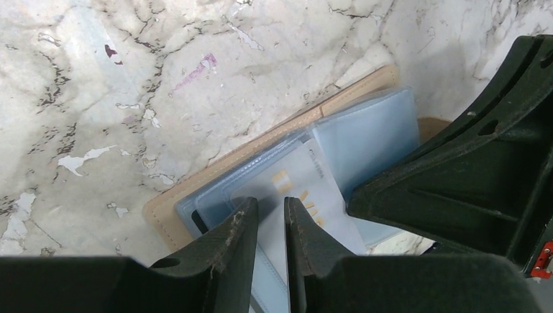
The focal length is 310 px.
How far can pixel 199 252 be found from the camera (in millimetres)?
80

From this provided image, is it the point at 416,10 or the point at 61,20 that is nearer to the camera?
the point at 61,20

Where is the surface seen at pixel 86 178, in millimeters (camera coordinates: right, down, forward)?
(-77, 9, 128)

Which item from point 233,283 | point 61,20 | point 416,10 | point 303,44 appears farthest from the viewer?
point 416,10

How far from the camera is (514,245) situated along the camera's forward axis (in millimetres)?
137

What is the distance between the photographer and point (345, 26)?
0.556 feet

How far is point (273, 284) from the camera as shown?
17.1 cm

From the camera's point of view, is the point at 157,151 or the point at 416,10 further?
the point at 416,10

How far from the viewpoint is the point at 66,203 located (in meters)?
0.127

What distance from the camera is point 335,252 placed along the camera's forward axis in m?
0.080

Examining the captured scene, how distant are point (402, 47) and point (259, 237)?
143 mm

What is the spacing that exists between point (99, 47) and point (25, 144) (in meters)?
0.045

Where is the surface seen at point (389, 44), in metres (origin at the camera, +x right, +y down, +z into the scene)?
(0.068, -0.067, 0.186)

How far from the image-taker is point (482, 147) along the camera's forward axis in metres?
0.140

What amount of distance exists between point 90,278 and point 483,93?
181mm

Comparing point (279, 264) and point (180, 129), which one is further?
point (279, 264)

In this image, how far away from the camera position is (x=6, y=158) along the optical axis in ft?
0.378

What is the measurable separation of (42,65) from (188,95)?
5.2 cm

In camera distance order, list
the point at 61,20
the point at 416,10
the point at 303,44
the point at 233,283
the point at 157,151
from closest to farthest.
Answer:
the point at 233,283, the point at 61,20, the point at 157,151, the point at 303,44, the point at 416,10

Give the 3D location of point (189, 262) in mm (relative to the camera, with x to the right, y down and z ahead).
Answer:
(-20, 25, 73)

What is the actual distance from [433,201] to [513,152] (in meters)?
0.042

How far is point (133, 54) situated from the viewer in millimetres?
127

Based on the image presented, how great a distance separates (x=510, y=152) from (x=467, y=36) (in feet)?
0.395
